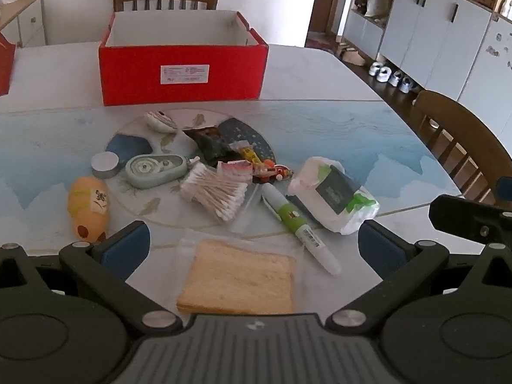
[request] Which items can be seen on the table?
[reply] The table holds an open red box, an orange toy, a grey-green dispenser, a pack of cotton swabs, a green-and-white pen, a wrapped white pack, a flat tan item in a clear wrapper and a few other small items.
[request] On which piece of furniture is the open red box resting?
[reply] On the table.
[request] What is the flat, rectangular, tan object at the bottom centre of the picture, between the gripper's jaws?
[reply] It appears to be a flat, tan, bread-like slab in a clear wrapper.
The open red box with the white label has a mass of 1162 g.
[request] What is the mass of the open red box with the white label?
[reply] The mass of the open red box is 1162 g.
